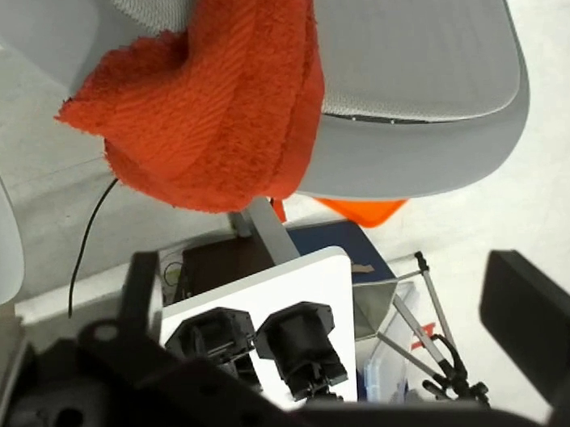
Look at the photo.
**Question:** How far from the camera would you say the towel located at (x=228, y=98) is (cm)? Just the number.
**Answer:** 27.4

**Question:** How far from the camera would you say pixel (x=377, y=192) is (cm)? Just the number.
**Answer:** 36.6

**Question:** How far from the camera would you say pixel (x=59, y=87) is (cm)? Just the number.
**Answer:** 24.6

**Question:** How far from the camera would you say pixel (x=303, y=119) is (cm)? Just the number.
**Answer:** 33.1

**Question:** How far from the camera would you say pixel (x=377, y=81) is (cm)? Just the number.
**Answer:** 39.2

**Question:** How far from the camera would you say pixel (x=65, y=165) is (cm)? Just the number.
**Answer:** 137.3

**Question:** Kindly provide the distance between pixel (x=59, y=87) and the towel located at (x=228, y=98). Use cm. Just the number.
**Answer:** 7.6

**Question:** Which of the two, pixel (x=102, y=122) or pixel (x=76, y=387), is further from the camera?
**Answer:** pixel (x=102, y=122)

